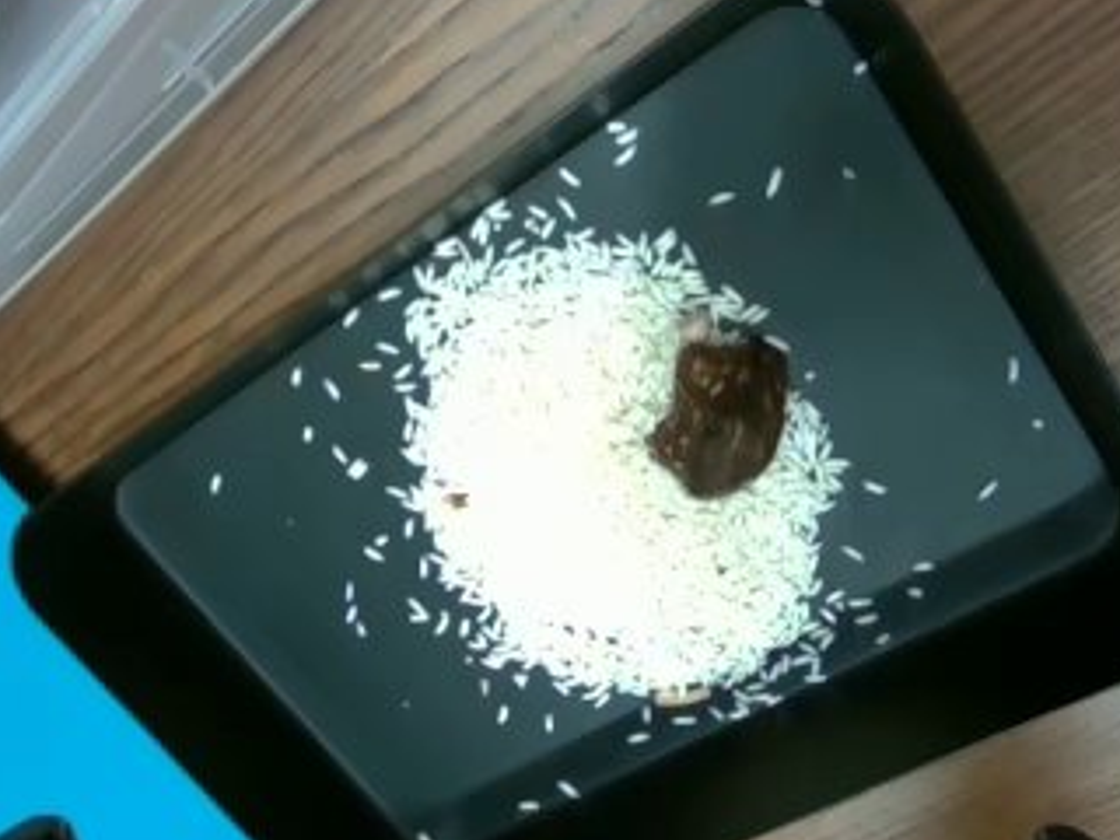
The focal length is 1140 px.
What is the maximum extent of the black tray? -> 27.5cm
I need the width of the black tray. -> 19.4cm
Checking: how far is the black tray from my camera right now? -> 37.2cm
